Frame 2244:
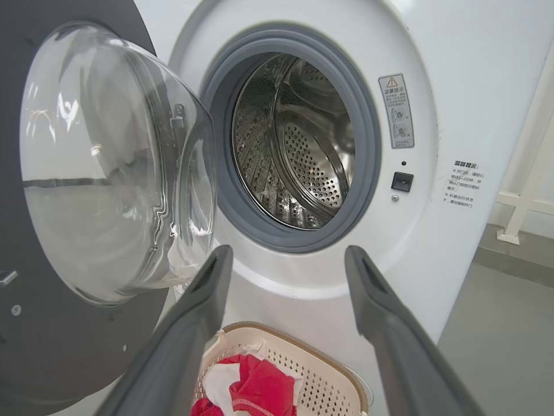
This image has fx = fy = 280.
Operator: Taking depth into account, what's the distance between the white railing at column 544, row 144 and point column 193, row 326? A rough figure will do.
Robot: 1308 mm.
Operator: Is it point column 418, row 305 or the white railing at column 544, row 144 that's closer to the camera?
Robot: Point column 418, row 305.
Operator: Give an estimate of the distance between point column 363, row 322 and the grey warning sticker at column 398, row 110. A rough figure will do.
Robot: 313 mm.
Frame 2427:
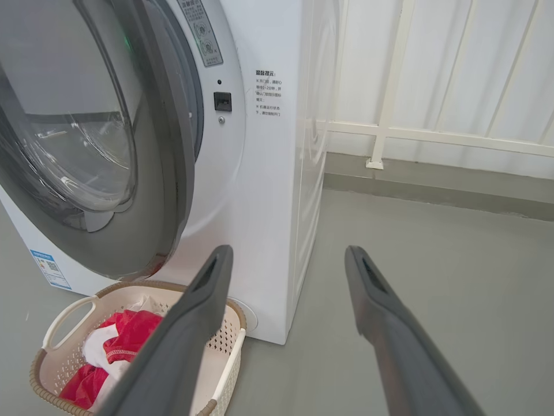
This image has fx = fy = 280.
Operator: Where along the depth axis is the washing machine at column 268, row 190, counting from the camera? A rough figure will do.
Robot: 395 mm.
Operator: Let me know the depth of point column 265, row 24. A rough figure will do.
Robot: 303 mm.
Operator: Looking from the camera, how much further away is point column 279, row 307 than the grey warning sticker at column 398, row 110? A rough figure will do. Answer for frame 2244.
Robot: 206 mm.
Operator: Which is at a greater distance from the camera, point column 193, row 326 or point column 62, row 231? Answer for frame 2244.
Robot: Point column 62, row 231.
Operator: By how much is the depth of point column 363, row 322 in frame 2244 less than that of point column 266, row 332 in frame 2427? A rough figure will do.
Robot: 473 mm.
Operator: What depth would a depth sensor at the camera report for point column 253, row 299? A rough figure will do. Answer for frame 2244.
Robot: 576 mm.
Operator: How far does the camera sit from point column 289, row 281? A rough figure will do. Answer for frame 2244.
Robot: 517 mm.
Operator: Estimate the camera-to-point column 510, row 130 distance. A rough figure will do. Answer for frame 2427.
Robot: 1141 mm.
